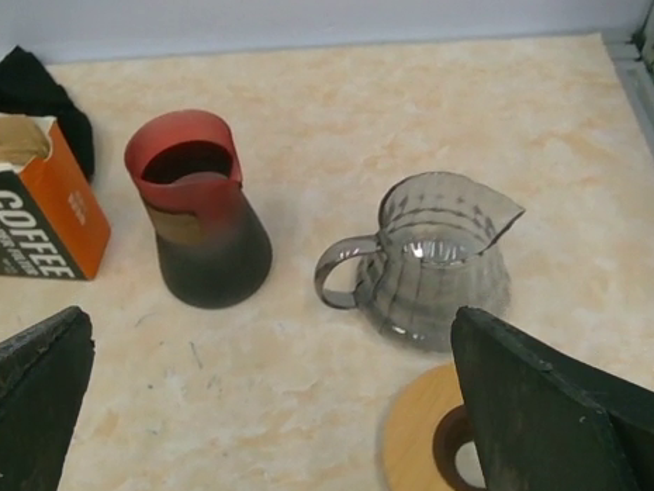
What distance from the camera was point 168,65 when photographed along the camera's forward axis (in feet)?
2.194

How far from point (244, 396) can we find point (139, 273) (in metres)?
0.144

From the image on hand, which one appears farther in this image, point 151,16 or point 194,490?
point 151,16

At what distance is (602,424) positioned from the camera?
84 millimetres

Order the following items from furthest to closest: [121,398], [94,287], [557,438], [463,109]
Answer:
[463,109], [94,287], [121,398], [557,438]

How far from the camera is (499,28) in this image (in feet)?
2.206

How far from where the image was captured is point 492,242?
374mm

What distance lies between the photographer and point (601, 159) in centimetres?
54.1

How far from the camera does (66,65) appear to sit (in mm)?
681

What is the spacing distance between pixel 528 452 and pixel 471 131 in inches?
19.45

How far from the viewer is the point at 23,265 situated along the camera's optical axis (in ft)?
1.571

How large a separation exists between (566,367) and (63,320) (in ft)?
0.331

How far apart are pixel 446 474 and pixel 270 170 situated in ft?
1.004

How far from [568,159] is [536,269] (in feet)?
0.417

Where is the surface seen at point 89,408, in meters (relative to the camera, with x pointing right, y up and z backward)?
(-0.170, -0.116, -0.425)

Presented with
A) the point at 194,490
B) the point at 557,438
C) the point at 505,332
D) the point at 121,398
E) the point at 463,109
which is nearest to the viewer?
the point at 557,438

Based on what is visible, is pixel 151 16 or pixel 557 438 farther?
pixel 151 16

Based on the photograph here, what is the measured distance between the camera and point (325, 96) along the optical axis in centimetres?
61.8

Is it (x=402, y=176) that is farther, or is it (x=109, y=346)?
(x=402, y=176)

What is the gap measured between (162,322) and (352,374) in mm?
152

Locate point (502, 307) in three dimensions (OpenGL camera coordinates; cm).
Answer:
(12.2, -4.3, -43.2)

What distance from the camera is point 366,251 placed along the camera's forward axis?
1.279 feet

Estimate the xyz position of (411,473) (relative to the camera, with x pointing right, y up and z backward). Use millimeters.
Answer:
(49, -134, -362)
